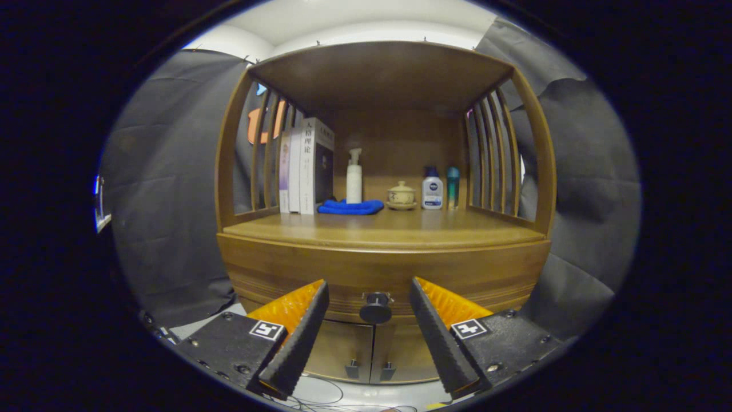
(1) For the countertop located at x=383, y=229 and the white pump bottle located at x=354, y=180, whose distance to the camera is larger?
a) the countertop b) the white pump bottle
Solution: b
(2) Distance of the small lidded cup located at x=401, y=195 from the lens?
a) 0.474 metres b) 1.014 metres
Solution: a
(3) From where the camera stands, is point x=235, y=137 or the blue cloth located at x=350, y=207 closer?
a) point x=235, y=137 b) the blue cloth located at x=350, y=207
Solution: a
